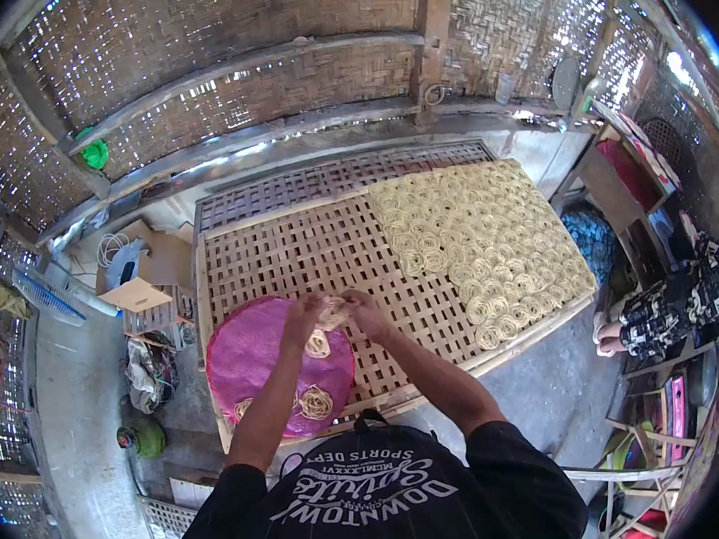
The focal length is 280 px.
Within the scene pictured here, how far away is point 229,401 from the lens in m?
0.544

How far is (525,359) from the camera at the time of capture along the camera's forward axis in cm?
123.1

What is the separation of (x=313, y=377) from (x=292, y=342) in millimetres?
169

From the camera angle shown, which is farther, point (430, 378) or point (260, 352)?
point (260, 352)

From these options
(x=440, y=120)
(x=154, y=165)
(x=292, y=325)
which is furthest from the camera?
(x=440, y=120)

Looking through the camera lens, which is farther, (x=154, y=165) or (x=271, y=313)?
(x=154, y=165)

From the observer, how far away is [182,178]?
33.27 inches

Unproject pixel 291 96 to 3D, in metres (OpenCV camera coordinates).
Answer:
(-0.222, -0.581, 0.775)

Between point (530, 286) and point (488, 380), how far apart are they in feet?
2.439

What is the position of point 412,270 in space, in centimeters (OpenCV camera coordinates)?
(13.8, 0.2, 71.9)

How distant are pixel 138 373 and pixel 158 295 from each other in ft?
1.942

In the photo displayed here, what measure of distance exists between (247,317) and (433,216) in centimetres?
59.0

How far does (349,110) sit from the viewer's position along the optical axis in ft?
2.821

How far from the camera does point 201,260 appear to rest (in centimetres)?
71.5

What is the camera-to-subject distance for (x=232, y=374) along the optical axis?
0.576 m

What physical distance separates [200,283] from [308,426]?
1.588 feet

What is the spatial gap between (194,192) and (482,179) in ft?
3.458

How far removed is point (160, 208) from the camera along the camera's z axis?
33.17 inches

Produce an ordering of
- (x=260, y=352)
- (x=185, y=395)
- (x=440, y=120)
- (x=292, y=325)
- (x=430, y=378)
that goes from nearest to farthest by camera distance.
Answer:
(x=430, y=378), (x=292, y=325), (x=260, y=352), (x=440, y=120), (x=185, y=395)

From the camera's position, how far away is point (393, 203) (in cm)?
80.6

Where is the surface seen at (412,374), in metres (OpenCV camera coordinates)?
(0.095, 0.185, 0.457)

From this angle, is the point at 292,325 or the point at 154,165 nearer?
the point at 292,325

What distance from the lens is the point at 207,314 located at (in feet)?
2.126
